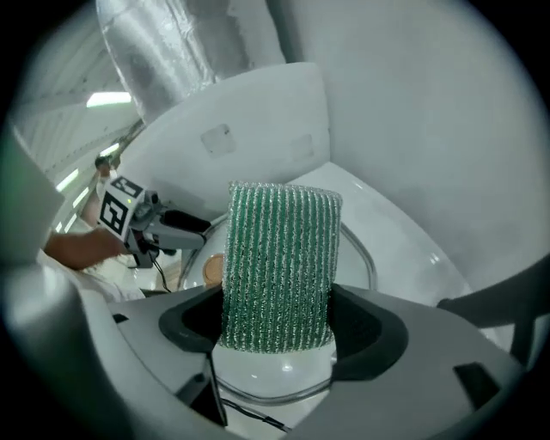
In camera coordinates, the surface at 340,191 has a depth of 0.23 meters.
Of the surface at 371,176 and the surface at 293,337, the one nearer the lens is the surface at 293,337.
Compared with the surface at 263,319, the surface at 211,234 is farther from the lens by 0.19 meters.
The Euclidean distance from the surface at 308,313 to the surface at 263,319 measures 0.03 meters.
The photo places the surface at 308,313 at a depth of 0.07 meters.
Along the camera's viewing axis, the surface at 173,185 is 0.25 meters out.
The 3D distance between the surface at 211,234 and the surface at 173,185 comes to 0.15 meters.
The segment joining the surface at 293,337 and the surface at 340,191 has a length of 0.24 meters.
